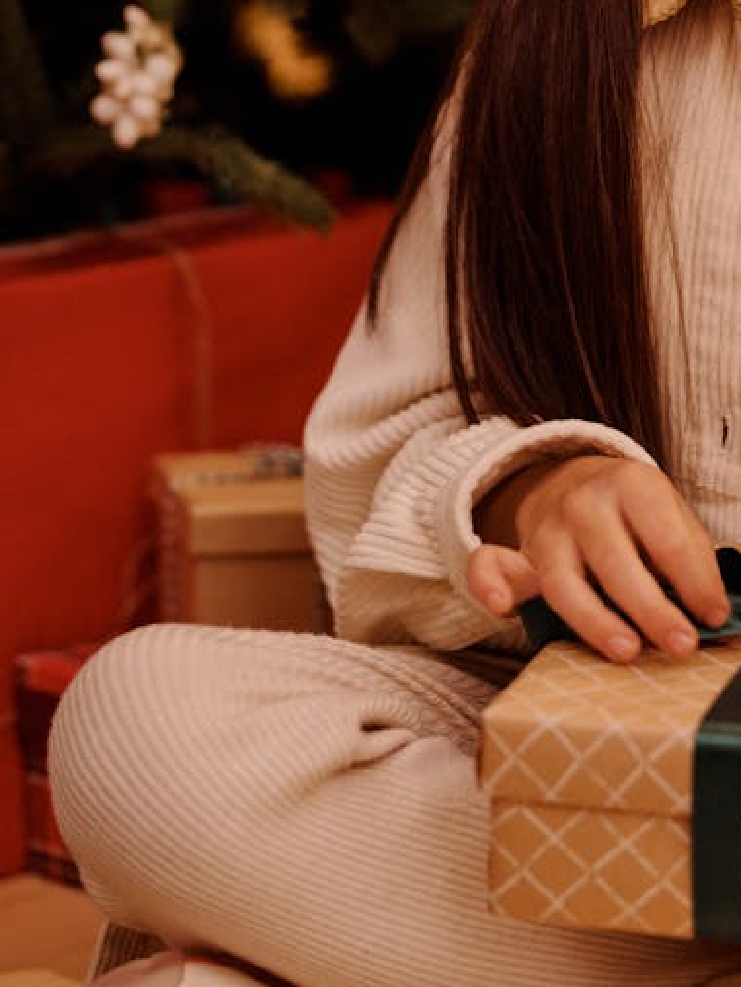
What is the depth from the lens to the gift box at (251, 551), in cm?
220.1
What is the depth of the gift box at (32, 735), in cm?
218.3
